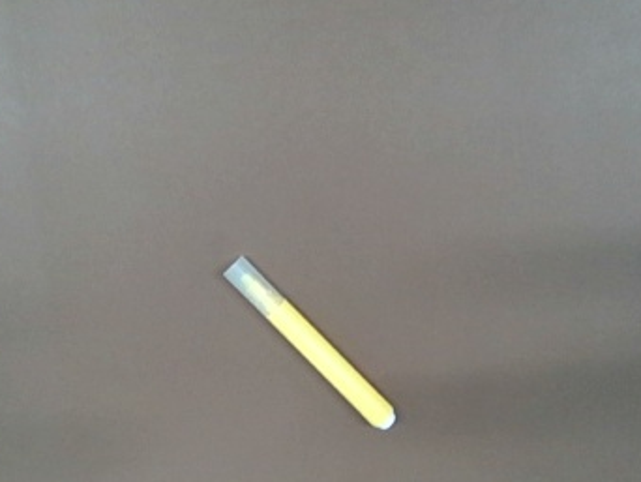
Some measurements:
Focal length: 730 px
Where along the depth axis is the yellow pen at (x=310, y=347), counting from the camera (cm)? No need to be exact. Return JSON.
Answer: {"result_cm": 41}
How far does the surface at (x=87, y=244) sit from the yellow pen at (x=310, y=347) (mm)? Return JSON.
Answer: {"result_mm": 141}
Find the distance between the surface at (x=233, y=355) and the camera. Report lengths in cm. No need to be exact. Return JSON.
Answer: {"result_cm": 42}
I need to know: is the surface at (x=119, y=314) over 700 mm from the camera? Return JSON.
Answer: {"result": false}
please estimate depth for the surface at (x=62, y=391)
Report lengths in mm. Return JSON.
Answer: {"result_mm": 422}
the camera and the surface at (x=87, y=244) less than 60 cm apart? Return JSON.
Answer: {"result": true}
